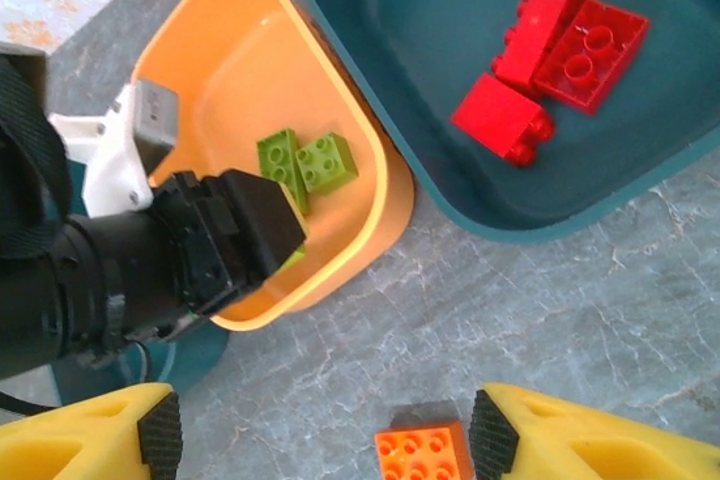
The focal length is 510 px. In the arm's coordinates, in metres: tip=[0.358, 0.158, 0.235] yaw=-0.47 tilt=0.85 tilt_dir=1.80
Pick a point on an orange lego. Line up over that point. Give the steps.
Orange lego: at (425, 457)
Where the gripper would land: (571, 334)
Gap right in the image ≈ -0.076 m
Gap up in the image ≈ -0.069 m
Image right, in the arm's axes = (cos(yaw), sin(yaw)) = (cos(-0.47), sin(-0.47)) = (0.892, -0.453)
Image up, in the arm's axes = (-sin(yaw), cos(yaw)) = (0.453, 0.892)
Move = gap right · image right + gap up · image up = -0.076 · (0.892, -0.453) + (-0.069) · (0.453, 0.892) = (-0.099, -0.027) m
New position = tip + move = (0.358, 0.158) + (-0.099, -0.027) = (0.259, 0.131) m
Distance to move = √((-0.099)² + (-0.027)²) = 0.103 m
Lined up before the move (within 0.02 m)? 0.103 ≥ 0.02, so no
